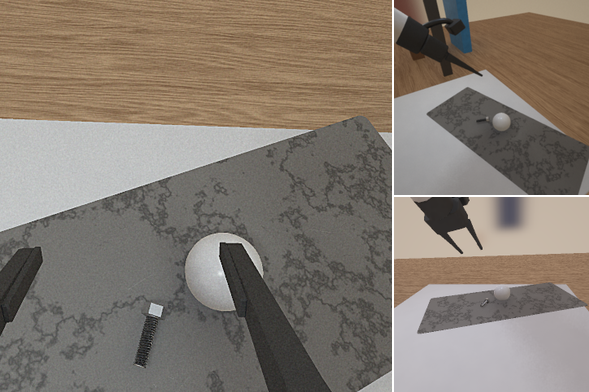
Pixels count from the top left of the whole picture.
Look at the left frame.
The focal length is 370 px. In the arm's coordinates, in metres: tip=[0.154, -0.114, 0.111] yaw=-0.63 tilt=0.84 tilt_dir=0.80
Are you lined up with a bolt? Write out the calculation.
Bolt: at (149, 330)
Going straight down, the gripper lands at: (109, 319)
Error right in the image ≈ 0.033 m
Error up in the image ≈ -0.012 m
Image right, in the arm's axes = (cos(yaw), sin(yaw)) = (cos(-0.63), sin(-0.63)) = (0.808, -0.589)
Image up, in the arm's axes = (-sin(yaw), cos(yaw)) = (0.589, 0.808)
Move = error right · image right + error up · image up = 0.033 · (0.808, -0.589) + (-0.012) · (0.589, 0.808) = (0.020, -0.029) m
Target = tip + move = (0.154, -0.114) + (0.020, -0.029) = (0.174, -0.143) m
Length of the move = √(0.020² + (-0.029)²) = 0.035 m
Lined up (within 0.02 m)? 0.035 ≥ 0.02, so no
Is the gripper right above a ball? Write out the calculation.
Ball: at (210, 271)
Going straight down, the gripper lands at: (109, 319)
Error right in the image ≈ 0.077 m
Error up in the image ≈ 0.029 m
Image right, in the arm's axes = (cos(yaw), sin(yaw)) = (cos(-0.63), sin(-0.63)) = (0.808, -0.589)
Image up, in the arm's axes = (-sin(yaw), cos(yaw)) = (0.589, 0.808)
Move = error right · image right + error up · image up = 0.077 · (0.808, -0.589) + 0.029 · (0.589, 0.808) = (0.079, -0.022) m
Target = tip + move = (0.154, -0.114) + (0.079, -0.022) = (0.233, -0.136) m
Length of the move = √(0.079² + (-0.022)²) = 0.082 m
Lined up (within 0.02 m)? 0.082 ≥ 0.02, so no
